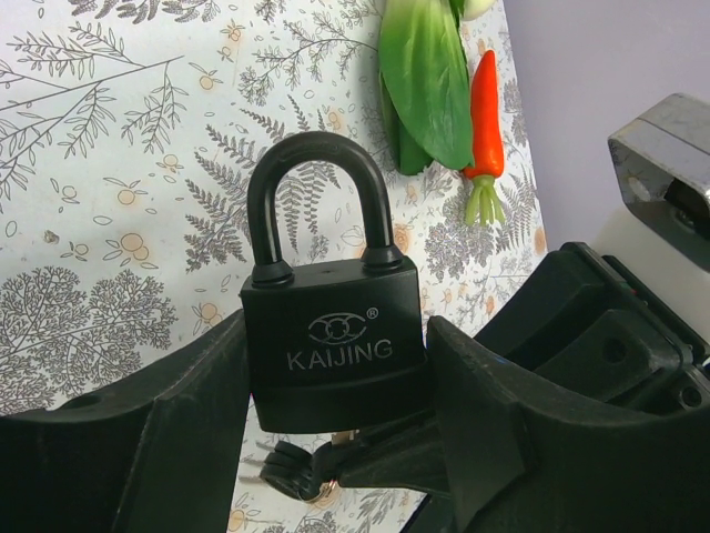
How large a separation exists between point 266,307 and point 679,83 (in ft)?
2.012

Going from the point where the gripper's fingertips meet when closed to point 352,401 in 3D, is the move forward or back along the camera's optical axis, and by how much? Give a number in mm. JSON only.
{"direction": "back", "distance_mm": 20}

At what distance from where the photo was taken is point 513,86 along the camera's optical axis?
57.2cm

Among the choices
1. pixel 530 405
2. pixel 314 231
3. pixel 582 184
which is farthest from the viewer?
pixel 582 184

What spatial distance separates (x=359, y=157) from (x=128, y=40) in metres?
0.191

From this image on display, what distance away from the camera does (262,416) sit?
136 mm

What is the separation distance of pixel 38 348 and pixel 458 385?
196 mm

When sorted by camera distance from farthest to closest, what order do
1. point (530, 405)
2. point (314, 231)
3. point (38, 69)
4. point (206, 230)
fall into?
point (314, 231), point (206, 230), point (38, 69), point (530, 405)

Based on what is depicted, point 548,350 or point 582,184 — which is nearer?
point 548,350

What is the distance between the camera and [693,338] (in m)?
0.136

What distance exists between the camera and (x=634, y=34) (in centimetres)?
51.5

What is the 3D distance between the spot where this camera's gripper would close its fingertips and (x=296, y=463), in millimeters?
82

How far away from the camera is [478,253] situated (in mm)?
500

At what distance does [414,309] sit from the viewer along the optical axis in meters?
0.127

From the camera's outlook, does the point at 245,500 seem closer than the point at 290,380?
No

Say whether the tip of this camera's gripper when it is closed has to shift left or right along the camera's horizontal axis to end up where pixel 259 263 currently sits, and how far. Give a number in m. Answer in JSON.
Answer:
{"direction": "left", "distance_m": 0.024}

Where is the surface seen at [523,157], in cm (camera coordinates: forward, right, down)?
(59.3, 24.2, -15.5)

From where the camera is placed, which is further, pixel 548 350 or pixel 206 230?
pixel 206 230

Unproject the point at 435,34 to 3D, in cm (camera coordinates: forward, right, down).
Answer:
(34.2, 7.0, -18.6)

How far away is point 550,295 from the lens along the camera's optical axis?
0.159 m

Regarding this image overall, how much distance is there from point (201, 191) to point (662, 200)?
227mm

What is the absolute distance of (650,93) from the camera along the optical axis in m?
0.529

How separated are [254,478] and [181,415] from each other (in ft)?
0.766

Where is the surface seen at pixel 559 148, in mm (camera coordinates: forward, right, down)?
(614, 303, -174)

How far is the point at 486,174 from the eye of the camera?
17.98 inches

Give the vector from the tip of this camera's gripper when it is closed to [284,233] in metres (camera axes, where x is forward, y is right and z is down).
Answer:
(0.156, -0.042, -0.044)

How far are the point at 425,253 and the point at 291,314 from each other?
0.317 meters
